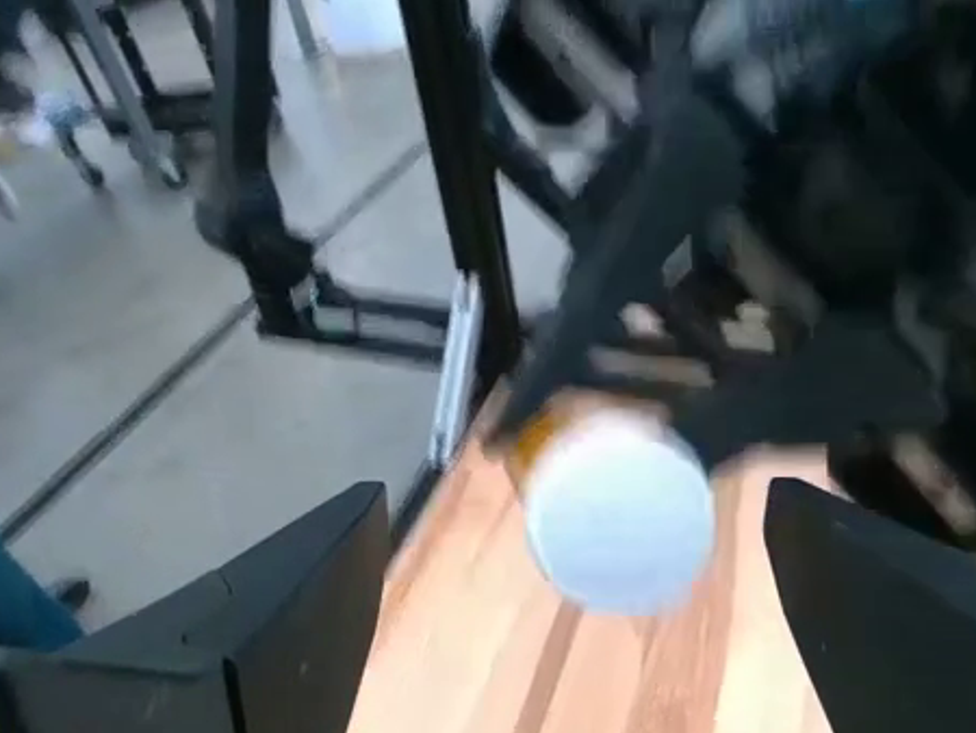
### Vertical misalignment, gripper frame, to the white cap at (x=617, y=497): how much and which way? (Unit: centimetres)
Up by 0.5cm.

### Tell me the sideways offset of the white cap at (x=617, y=497) relative to the end effector. (Unit: centimetres)
Right by 0.7cm.

